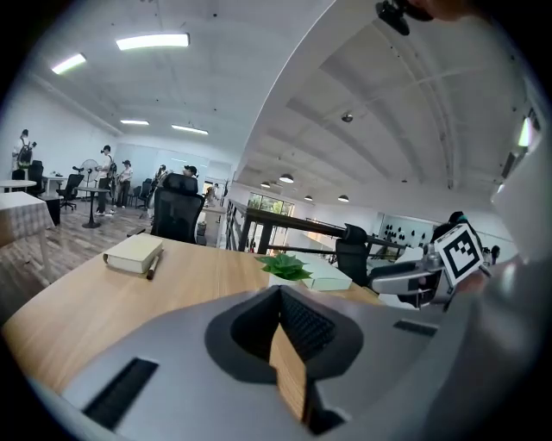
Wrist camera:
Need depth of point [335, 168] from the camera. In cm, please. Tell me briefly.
From the viewpoint of this photo, point [335, 168] is 497.6 cm away.
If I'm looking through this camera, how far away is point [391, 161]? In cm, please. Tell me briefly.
Seen from the camera, point [391, 161] lies at a depth of 332.2 cm.
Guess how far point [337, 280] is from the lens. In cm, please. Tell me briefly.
The estimated depth of point [337, 280] from the camera is 51.6 cm.
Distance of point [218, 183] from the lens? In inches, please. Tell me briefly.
From where the picture was taken, point [218, 183] is about 193.6 in away.
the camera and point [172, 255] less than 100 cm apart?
yes
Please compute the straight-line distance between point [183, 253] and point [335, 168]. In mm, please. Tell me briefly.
Measured point to point, point [183, 253] and point [335, 168] are 5886 mm apart.
